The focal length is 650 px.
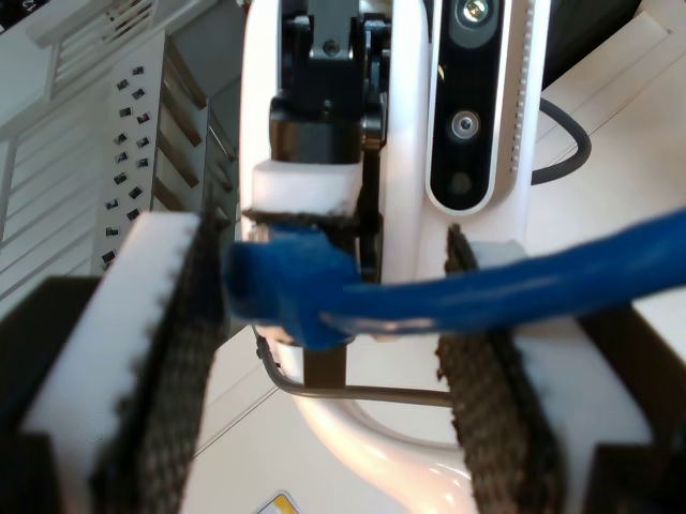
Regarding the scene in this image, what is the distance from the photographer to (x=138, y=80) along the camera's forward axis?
352.3 cm

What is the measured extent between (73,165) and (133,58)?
657mm

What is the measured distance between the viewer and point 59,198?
348.5 cm

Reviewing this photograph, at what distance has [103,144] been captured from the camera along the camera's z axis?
3504 mm

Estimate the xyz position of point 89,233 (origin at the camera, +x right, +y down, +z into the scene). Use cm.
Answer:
(-138.5, -11.1, 348.3)

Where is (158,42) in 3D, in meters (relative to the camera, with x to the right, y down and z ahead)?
(-1.032, -1.140, 3.523)

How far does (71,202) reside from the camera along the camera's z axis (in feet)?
11.445

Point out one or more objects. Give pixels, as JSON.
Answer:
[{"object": "cable", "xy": [515, 284]}]

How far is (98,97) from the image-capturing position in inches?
137.94

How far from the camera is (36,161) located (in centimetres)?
346.8

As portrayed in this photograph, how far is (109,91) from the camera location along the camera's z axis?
11.536ft

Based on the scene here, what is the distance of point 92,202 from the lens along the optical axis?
3.491m
